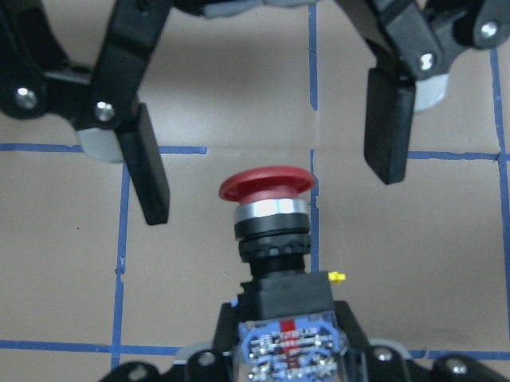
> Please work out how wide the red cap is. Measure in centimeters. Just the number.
1.3
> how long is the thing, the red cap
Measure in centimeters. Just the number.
4.1
